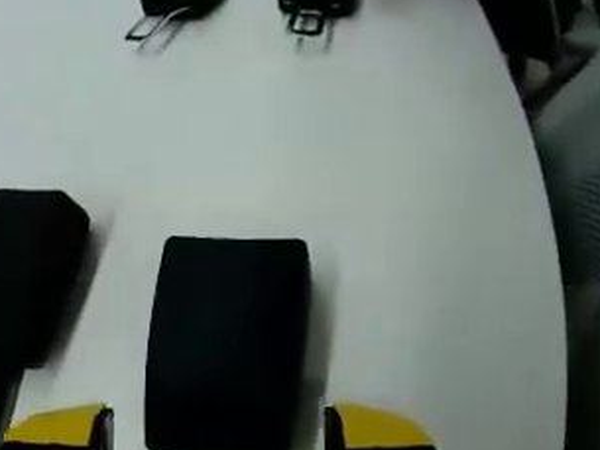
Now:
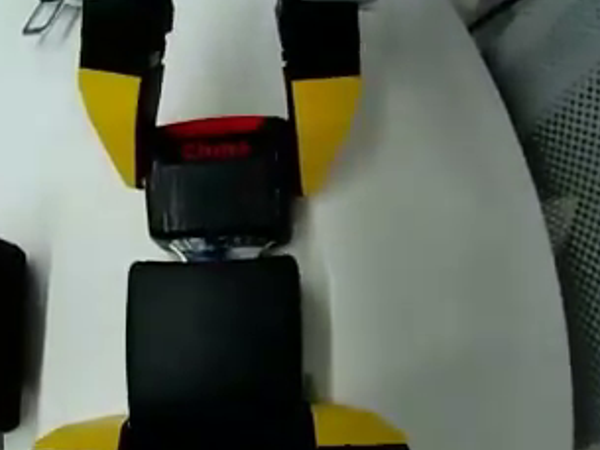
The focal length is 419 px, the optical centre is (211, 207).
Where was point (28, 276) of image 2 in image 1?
[88, 239]
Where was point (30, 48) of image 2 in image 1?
[130, 52]
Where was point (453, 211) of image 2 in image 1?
[478, 252]
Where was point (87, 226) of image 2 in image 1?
[151, 208]
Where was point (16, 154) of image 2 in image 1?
[100, 138]
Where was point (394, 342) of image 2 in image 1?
[403, 358]
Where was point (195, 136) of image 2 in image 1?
moved
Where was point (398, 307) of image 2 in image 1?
[412, 327]
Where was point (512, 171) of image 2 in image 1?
[539, 227]
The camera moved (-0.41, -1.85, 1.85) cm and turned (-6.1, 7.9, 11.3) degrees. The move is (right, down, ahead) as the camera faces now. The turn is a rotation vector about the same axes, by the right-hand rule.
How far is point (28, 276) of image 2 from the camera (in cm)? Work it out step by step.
Same point in image 1: (88, 239)
Lens distortion: too large to triangulate
Depth by eye ~ 15.4 cm
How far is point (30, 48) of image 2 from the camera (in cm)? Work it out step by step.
Same point in image 1: (130, 52)
Lens distortion: too large to triangulate
Depth by eye ~ 21.2 cm
